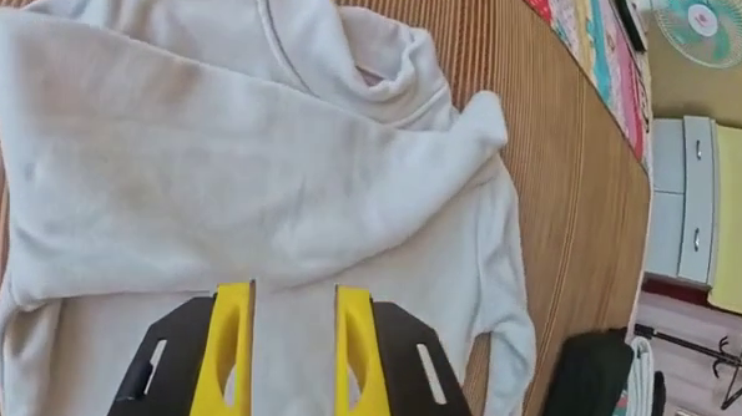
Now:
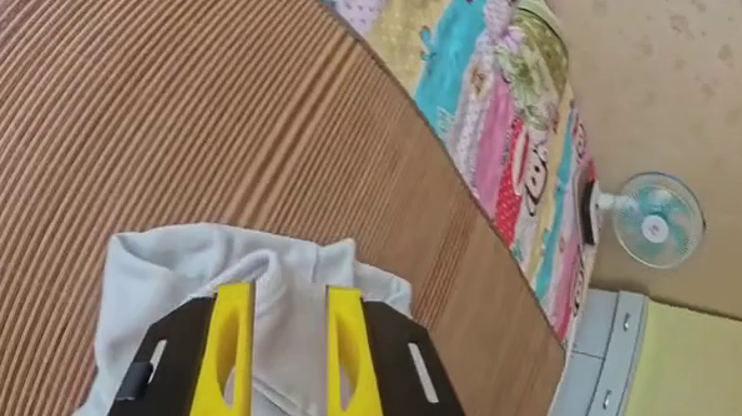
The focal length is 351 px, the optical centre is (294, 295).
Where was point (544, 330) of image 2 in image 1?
[620, 141]
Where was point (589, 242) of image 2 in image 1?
[639, 48]
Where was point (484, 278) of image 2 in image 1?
[532, 52]
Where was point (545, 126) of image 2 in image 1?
out of view
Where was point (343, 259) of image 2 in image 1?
out of view
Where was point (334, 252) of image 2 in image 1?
out of view
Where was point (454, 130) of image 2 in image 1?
out of view
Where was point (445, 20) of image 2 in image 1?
out of view
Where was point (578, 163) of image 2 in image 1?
out of view
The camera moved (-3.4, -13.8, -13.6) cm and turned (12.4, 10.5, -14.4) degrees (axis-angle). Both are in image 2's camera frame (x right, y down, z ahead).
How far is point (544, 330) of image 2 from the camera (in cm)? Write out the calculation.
Same point in image 1: (620, 141)
Lens distortion: too large to triangulate
Depth by eye ≈ 86.7 cm
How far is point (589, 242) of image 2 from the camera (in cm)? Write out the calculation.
Same point in image 1: (639, 48)
Lens distortion: too large to triangulate
Depth by eye ≈ 106.5 cm
